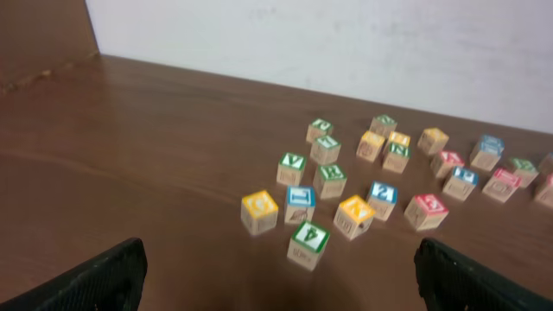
(1) 0.03 m: is the block at (x=260, y=207) wider than that?
Solution: yes
(2) From the camera, how far is the block at (x=260, y=207)?
Solution: ~0.29 m
